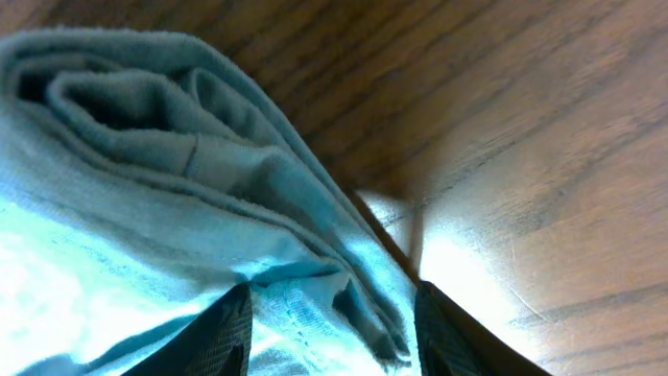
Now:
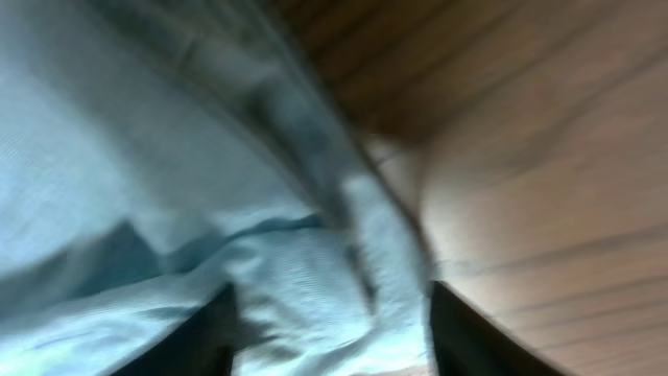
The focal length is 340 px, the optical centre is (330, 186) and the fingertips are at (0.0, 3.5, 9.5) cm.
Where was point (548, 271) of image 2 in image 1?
[562, 325]
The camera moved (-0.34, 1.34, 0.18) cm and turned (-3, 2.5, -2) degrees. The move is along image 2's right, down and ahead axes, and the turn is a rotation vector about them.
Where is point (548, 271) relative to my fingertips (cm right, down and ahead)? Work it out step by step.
In image 1: (562, 325)
Lens distortion: small
Corrected for the turn = (562, 325) rotated by (3, -2.5, 2) degrees = (532, 308)
Disparity in y = 308 - 271 = 37 px
Pixels from centre = 308 - 186 = 122 px
Depth = (focal length · move down - pixels from centre · move ahead) / disparity = (340 · 1.34 - 122 · 0.18) / 37 = (455.6 - 21.96) / 37 = 433.64 / 37 = 11.7 cm
Right of the camera = (x - centre x) · depth / focal length = (548 - 330) · 11.7 / 340 = 7.5 cm
Down from the camera = (y - centre y) · depth / focal length = (271 - 186) · 11.7 / 340 = 2.9 cm
Offset = (right, down, depth) - fingertips = (7.5, 2.9, 11.7) - (0.0, 3.5, 9.5) = (7.5, -0.6, 2.2) cm
Between the fingers? no
